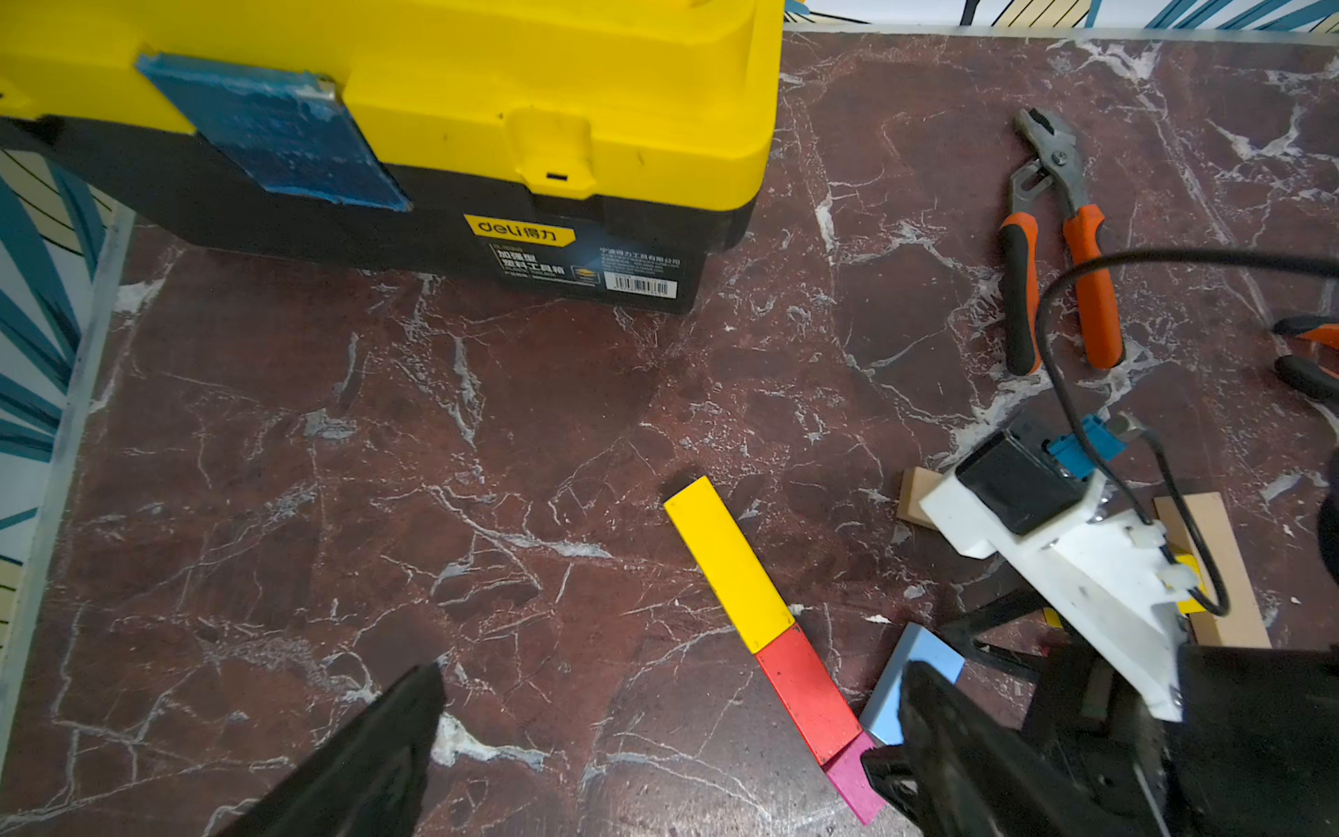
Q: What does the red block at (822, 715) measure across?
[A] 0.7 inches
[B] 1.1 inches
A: B
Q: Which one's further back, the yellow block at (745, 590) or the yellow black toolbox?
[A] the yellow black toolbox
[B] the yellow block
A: B
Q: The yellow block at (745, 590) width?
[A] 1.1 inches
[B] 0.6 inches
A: A
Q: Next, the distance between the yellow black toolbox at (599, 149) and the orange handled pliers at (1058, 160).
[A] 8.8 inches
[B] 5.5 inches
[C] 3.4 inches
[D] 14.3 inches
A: D
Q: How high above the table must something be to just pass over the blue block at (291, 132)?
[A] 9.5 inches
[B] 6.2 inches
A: B
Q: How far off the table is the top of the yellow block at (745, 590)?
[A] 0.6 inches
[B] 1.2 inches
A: A
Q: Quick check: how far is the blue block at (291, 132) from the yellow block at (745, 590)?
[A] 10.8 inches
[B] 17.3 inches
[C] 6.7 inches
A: A
